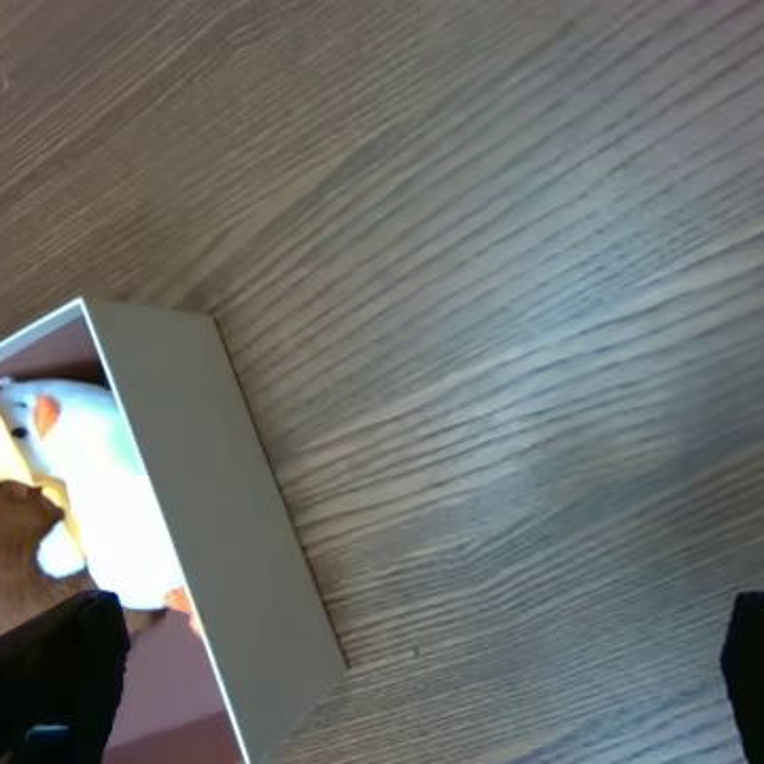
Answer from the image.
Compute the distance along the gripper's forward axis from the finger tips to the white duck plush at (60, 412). roughly 8.0 inches
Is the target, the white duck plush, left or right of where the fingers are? left
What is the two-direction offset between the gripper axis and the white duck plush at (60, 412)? left by 6.4 inches and down by 2.8 inches
